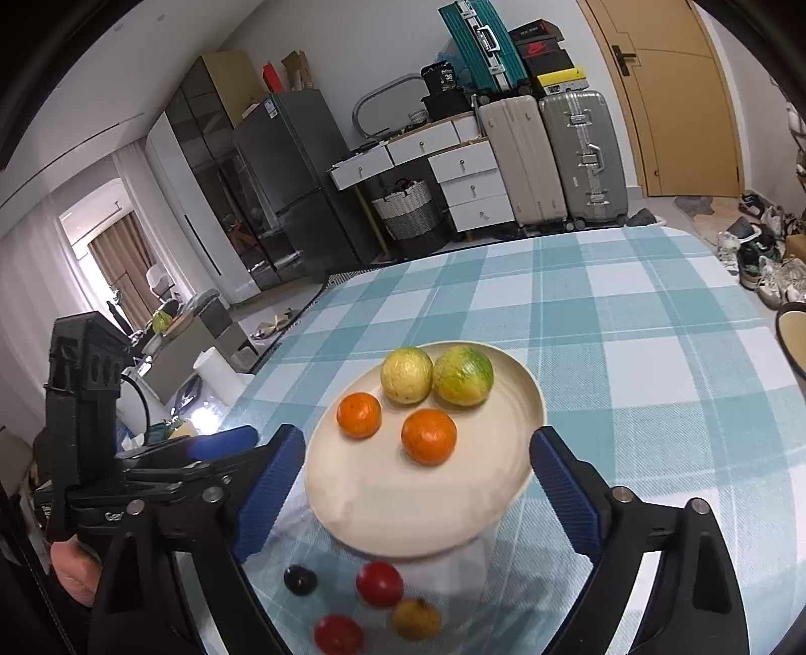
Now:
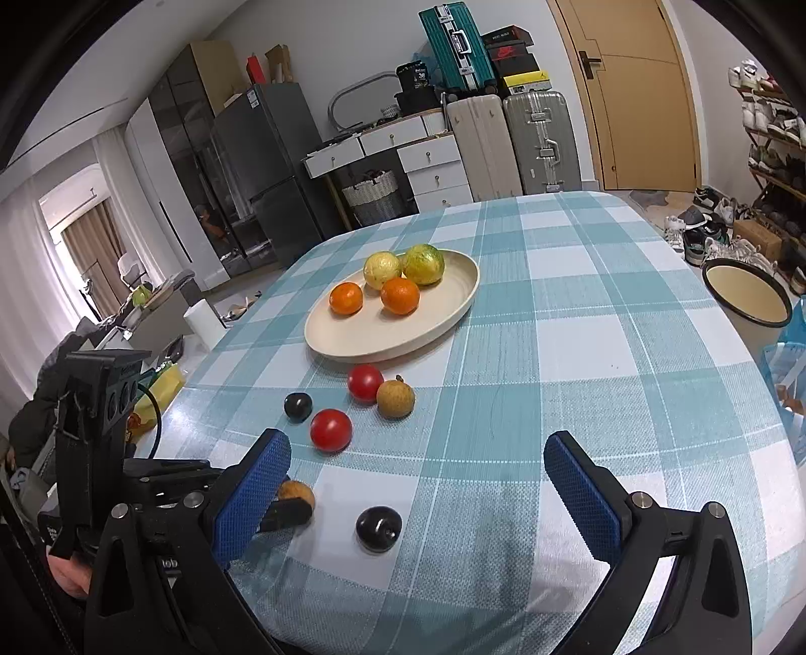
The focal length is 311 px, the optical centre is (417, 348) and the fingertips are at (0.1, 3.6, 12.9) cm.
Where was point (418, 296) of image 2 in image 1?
[455, 436]
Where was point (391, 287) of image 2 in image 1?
[415, 434]
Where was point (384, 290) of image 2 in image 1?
[407, 430]
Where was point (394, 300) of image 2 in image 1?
[420, 450]
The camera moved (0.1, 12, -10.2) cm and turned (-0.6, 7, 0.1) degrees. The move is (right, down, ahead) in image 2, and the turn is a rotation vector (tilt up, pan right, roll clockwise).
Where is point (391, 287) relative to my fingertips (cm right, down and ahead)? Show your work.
Match in image 1: (415, 434)
Lens distortion: small
With the camera's turn undone = (415, 434) rotated by (0.6, -7, -0.1) degrees = (377, 431)
Disparity in y = 431 - 287 = 144 px
Pixels from centre = 431 - 348 = 83 px
Depth = (focal length * move down - pixels from centre * move ahead) / disparity = (311 * 12 - 83 * (-10.2)) / 144 = (3732 - (-846.6)) / 144 = 4578.6 / 144 = 31.8 cm
Right of the camera = (x - centre x) * depth / focal length = (391 - 417) * 31.8 / 311 = -2.7 cm
Down from the camera = (y - centre y) * depth / focal length = (287 - 348) * 31.8 / 311 = -6.2 cm
Offset = (right, down, depth) - fingertips = (-2.7, -6.2, 31.8) - (0.1, 3.6, 12.9) = (-2.8, -9.8, 18.9) cm
If I closed now, would that point be between the fingertips? no
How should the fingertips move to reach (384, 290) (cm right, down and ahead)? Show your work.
Match in image 1: (407, 430)
Lens distortion: small
With the camera's turn undone = (407, 430) rotated by (0.6, -7, -0.1) degrees = (369, 427)
Disparity in y = 427 - 290 = 137 px
Pixels from centre = 427 - 348 = 79 px
Depth = (focal length * move down - pixels from centre * move ahead) / disparity = (311 * 12 - 79 * (-10.2)) / 137 = (3732 - (-805.8)) / 137 = 4537.8 / 137 = 33.1 cm
Right of the camera ≈ -3.6 cm
Down from the camera ≈ -6.3 cm
Offset = (right, down, depth) - fingertips = (-3.6, -6.3, 33.1) - (0.1, 3.6, 12.9) = (-3.7, -9.9, 20.2) cm
If I closed now, would that point be between the fingertips? no
